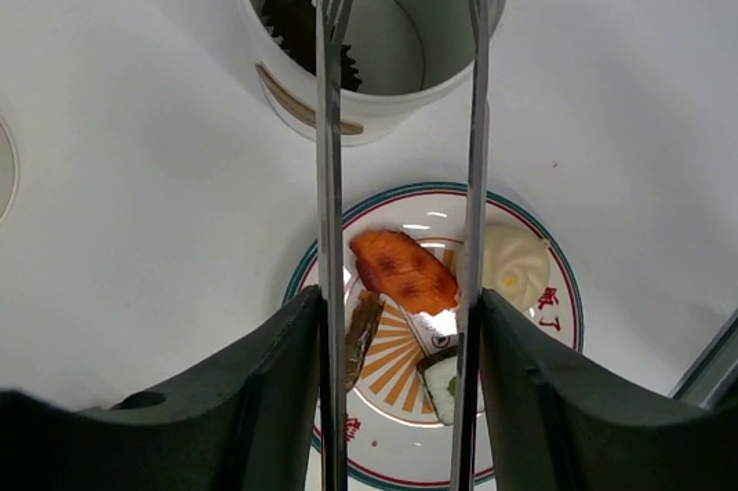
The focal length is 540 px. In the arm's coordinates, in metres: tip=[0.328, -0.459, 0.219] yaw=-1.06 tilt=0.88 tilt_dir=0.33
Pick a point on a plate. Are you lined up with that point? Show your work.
Plate: at (397, 440)
Going straight down, the gripper lands at: (338, 259)
Offset right in the picture ≈ 0.042 m
Offset up in the picture ≈ -0.120 m
Picture right, in the arm's axes = (cos(yaw), sin(yaw)) = (cos(-1.06), sin(-1.06)) = (0.489, -0.872)
Picture up, in the arm's axes = (-sin(yaw), cos(yaw)) = (0.872, 0.489)
Move = offset right × picture right + offset up × picture up = 0.042 × (0.489, -0.872) + (-0.120) × (0.872, 0.489) = (-0.084, -0.095) m
New position = tip + move = (0.328, -0.459) + (-0.084, -0.095) = (0.244, -0.554) m
Length of the move = √((-0.084)² + (-0.095)²) = 0.127 m
Lined up (within 0.02 m)? 0.127 ≥ 0.02, so no
